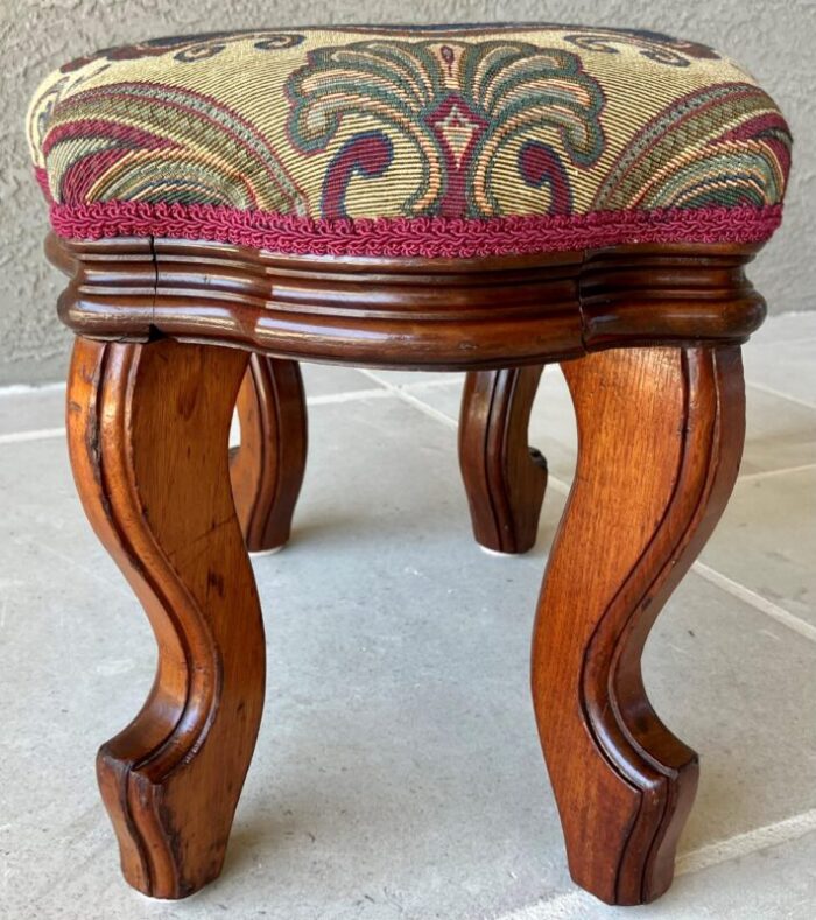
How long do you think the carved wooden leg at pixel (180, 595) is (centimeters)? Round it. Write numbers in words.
Twenty-six centimetres
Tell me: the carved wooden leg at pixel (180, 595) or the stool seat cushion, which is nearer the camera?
The stool seat cushion
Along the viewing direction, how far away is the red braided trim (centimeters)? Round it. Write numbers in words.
Sixty-six centimetres
